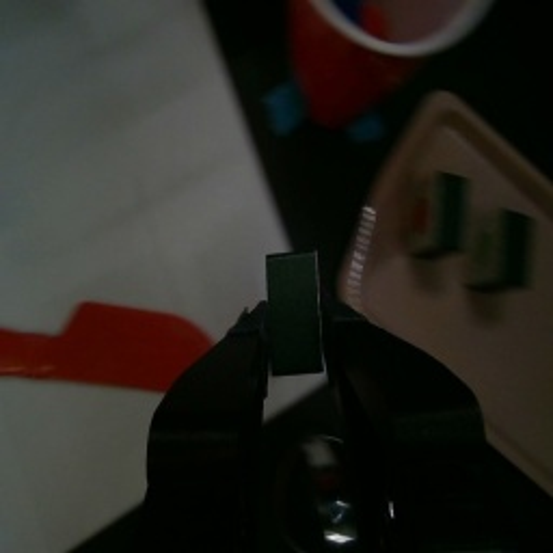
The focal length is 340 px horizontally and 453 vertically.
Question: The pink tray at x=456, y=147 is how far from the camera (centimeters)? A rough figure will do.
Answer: I'd estimate 27 centimeters.

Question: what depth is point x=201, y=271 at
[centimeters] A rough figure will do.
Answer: It's about 24 centimeters away.

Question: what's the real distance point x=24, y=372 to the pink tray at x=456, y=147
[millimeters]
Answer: Roughly 339 millimeters in a straight line.

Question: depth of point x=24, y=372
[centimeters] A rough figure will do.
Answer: Around 22 centimeters.

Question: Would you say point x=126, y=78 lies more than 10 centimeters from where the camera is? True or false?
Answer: true

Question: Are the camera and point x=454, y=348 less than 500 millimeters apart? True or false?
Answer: true

